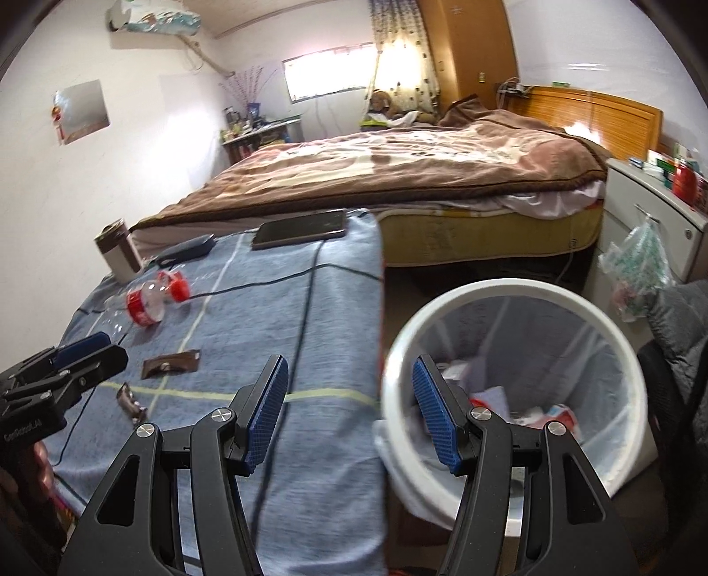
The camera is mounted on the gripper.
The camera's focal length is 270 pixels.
Give the 3D distance separating the spot at (451, 304) and the spot at (235, 458). Round it.
Answer: ~24 centimeters
Give the 3D distance separating the spot at (579, 268) and the spot at (576, 332). Round it.
Answer: ~79 centimeters
Give the 3D distance separating the spot at (466, 224) and the spot at (479, 231). Round it.
Answer: ~5 centimeters
For this image, determine the depth of the spot at (466, 224). Round it.
Answer: It's 69 centimeters away.
Which has the larger depth value, the spot at (579, 268) or the spot at (451, 304)?
Answer: The spot at (579, 268) is the farther one.
Compare the depth of the spot at (235, 458) and the spot at (367, 214); which is closer to the camera?
Answer: The spot at (235, 458) is nearer.
